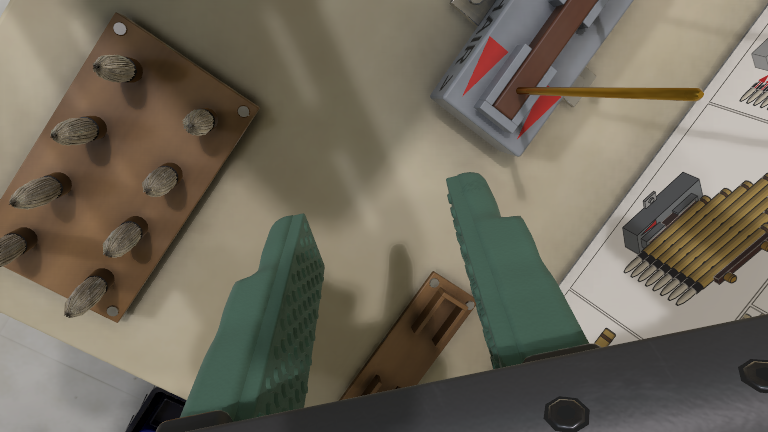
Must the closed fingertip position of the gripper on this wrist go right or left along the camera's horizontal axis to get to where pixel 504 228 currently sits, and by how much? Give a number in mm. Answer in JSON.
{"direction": "right", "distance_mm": 27}

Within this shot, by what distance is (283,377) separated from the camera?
103 millimetres

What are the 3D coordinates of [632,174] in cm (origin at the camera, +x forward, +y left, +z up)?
(35.4, -17.0, 2.8)

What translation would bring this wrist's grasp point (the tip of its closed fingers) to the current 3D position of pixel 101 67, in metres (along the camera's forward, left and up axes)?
(0.071, 0.122, 0.067)

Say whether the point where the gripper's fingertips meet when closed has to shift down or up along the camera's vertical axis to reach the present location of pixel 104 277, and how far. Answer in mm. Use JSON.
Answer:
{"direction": "down", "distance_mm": 31}

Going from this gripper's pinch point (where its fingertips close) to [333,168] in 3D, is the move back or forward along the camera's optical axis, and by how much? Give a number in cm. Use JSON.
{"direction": "forward", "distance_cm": 16.3}

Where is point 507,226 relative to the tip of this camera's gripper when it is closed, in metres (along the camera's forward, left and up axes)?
(-0.038, -0.028, 0.000)

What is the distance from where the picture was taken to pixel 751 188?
0.307m

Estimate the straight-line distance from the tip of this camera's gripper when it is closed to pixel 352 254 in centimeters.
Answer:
18.1

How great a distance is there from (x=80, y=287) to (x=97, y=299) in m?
0.010

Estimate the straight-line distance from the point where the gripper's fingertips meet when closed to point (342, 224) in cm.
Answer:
17.5

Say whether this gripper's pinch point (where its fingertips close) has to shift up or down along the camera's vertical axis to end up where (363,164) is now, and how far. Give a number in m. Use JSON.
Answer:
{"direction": "up", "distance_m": 0.034}

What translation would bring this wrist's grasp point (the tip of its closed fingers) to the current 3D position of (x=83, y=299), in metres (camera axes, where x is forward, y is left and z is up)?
(0.103, 0.148, -0.039)

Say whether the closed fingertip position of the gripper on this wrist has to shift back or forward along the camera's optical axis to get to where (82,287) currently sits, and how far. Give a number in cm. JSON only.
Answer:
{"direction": "forward", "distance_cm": 11.2}

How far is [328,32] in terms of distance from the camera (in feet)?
0.973

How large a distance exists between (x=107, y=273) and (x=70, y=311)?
4.3 cm

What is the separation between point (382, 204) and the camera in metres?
0.327

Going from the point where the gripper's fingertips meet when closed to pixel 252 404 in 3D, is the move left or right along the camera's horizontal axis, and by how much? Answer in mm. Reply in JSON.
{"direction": "left", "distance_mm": 22}

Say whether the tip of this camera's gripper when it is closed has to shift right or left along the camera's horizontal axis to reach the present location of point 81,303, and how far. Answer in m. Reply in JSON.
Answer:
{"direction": "left", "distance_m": 0.148}
